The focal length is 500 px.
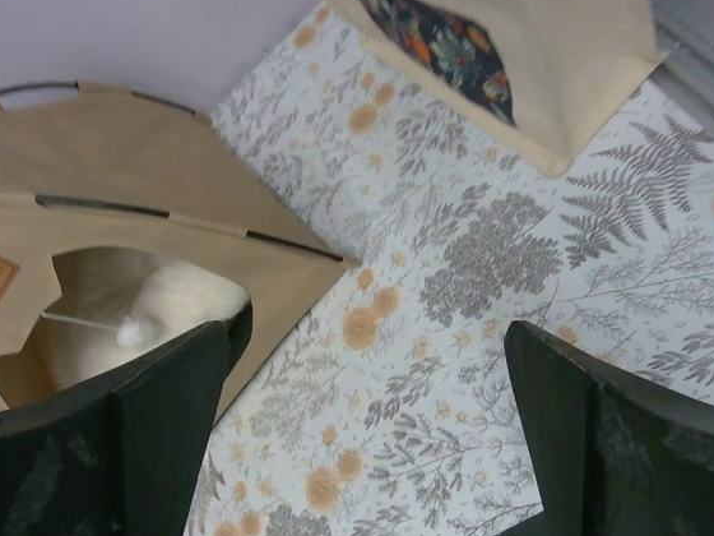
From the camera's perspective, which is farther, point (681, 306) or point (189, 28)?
point (189, 28)

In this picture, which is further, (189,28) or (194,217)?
(189,28)

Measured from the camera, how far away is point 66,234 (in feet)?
1.442

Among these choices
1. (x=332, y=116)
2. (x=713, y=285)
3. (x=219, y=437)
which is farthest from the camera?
(x=332, y=116)

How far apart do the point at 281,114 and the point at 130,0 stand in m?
0.231

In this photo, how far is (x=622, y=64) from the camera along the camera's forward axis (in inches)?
16.87

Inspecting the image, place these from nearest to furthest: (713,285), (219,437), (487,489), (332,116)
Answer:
(713,285) < (487,489) < (219,437) < (332,116)

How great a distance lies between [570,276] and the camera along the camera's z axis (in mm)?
442

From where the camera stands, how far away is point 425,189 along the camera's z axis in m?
0.550

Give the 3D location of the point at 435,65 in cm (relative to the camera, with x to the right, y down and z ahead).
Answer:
(8.1, -20.9, 51.6)

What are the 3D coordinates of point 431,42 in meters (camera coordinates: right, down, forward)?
(0.073, -0.220, 0.487)

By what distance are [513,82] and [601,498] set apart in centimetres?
39.3

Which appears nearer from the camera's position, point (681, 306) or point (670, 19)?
point (681, 306)

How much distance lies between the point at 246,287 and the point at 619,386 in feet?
1.533

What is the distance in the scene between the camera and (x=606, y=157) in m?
0.452

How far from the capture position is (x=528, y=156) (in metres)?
0.489

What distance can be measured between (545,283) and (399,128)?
25.8 cm

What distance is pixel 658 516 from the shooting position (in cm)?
7.1

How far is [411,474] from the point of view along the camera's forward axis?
18.59 inches

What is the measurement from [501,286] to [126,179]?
1.268ft

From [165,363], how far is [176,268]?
19.33 inches

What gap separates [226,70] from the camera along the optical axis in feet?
2.536

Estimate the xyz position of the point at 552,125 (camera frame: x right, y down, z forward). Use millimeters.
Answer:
(168, -122, 423)
